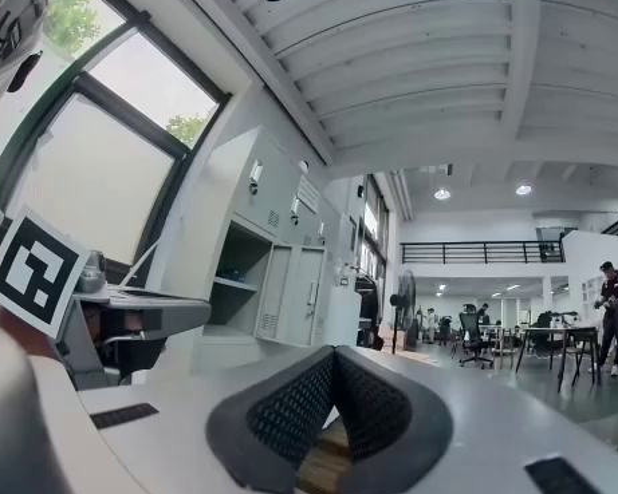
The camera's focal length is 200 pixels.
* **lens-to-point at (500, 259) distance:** 3.3 metres
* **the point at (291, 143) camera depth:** 1.8 metres
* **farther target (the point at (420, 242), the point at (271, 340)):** the point at (420, 242)
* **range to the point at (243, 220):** 0.8 metres
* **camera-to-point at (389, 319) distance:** 4.4 metres
